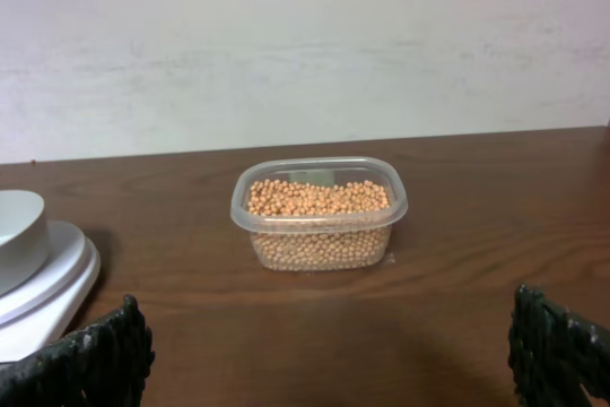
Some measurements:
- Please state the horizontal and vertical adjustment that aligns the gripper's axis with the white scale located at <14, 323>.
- 23.7 cm to the left, 13.1 cm down.
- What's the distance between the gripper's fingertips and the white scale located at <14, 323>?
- 30.6 cm.
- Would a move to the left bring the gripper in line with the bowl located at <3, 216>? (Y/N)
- Y.
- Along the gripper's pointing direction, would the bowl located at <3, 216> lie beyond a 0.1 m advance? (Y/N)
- Y.
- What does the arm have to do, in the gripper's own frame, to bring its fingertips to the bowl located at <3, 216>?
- 29.5 cm to the left, 8.1 cm down, 22.6 cm forward.
